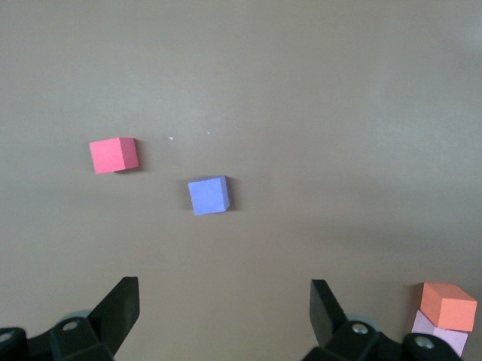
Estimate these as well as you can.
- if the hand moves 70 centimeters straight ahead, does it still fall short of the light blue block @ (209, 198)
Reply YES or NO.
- NO.
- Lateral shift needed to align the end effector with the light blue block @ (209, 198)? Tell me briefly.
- Looks like 5.2 centimeters left.
